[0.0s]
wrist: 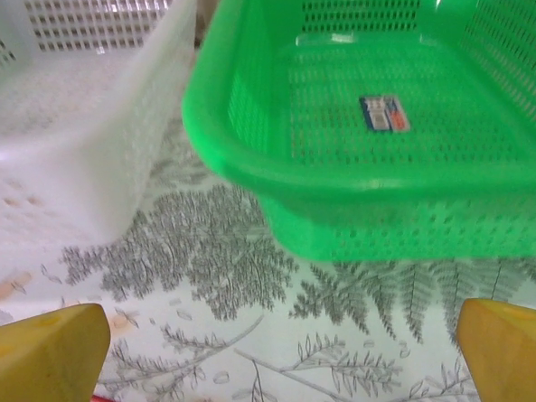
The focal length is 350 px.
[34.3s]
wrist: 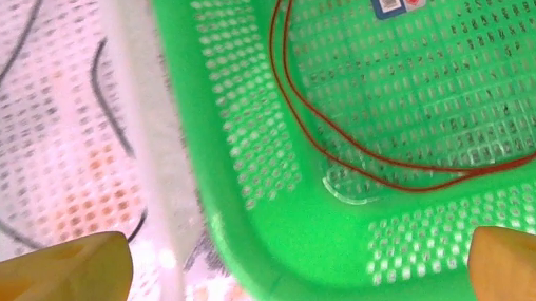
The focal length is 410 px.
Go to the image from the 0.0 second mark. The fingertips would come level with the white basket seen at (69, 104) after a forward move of 0.270 meters.
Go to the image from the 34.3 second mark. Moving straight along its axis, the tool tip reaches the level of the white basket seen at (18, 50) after 0.275 meters.
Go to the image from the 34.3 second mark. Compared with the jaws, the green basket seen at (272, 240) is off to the left.
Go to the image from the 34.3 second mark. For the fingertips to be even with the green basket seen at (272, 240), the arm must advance 0.093 meters.
